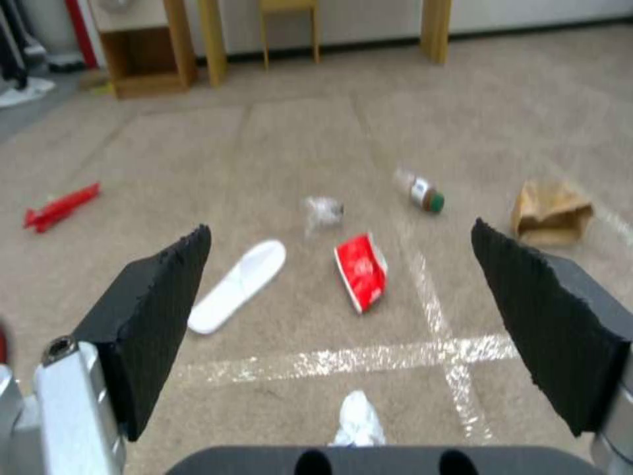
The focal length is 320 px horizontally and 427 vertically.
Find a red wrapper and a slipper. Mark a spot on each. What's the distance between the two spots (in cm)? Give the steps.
Red wrapper: pixel (361, 270), depth ≈ 73.5 cm
Slipper: pixel (238, 286), depth ≈ 75.9 cm
Offset in the image plane ≈ 28.8 cm
Depth offset = 75.9 - 73.5 = 2.4 cm
Straight-line distance = √(offset in the image plane² + depth offset²) = √(28.8² + 2.4²) = 28.9 cm
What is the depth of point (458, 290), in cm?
71.5
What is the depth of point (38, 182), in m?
1.220
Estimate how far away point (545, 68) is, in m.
1.733
